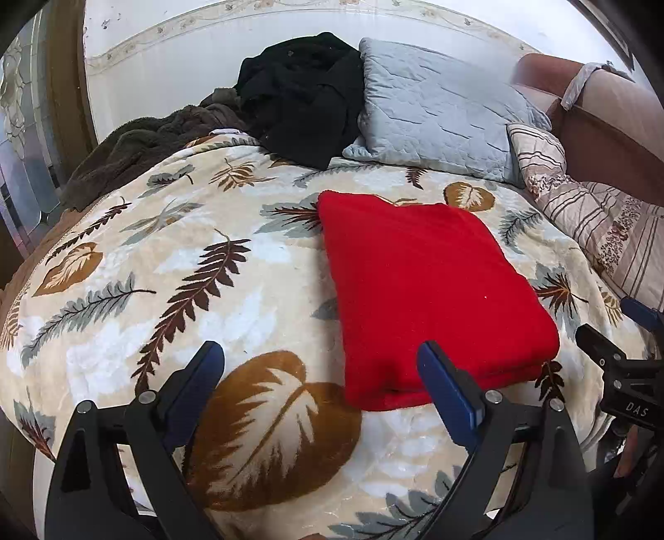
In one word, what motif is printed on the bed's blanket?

Leaves

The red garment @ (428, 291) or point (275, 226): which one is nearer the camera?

red garment @ (428, 291)

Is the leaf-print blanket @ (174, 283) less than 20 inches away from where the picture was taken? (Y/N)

Y

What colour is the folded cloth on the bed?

Bright red

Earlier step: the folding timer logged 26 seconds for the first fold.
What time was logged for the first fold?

26 seconds

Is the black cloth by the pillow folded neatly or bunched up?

The black cloth is bunched up in a heap.

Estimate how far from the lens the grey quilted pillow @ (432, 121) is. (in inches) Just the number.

18.8

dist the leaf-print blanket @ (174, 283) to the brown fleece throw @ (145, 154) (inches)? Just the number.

20.8

